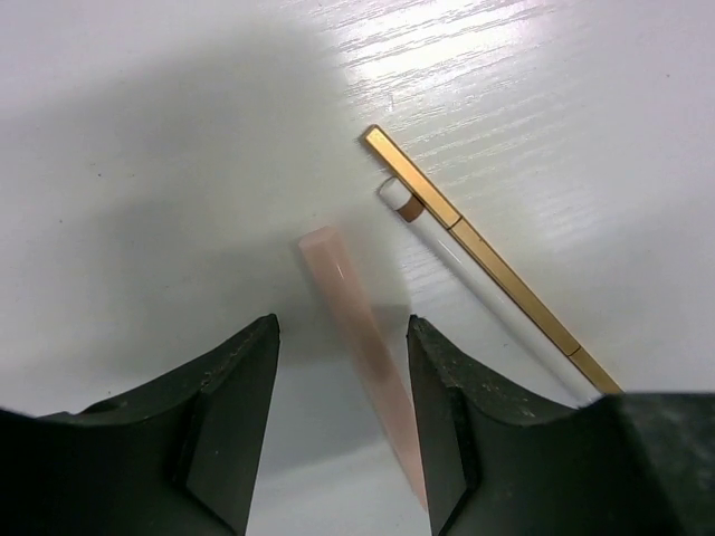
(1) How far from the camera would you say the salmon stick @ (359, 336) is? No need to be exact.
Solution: around 16 centimetres
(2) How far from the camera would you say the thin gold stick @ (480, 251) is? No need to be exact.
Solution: around 15 centimetres
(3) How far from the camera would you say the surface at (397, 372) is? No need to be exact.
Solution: around 16 centimetres
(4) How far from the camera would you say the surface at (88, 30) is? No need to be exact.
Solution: around 11 centimetres
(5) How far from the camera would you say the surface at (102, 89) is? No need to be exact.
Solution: around 12 centimetres
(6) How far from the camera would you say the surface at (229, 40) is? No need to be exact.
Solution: around 12 centimetres
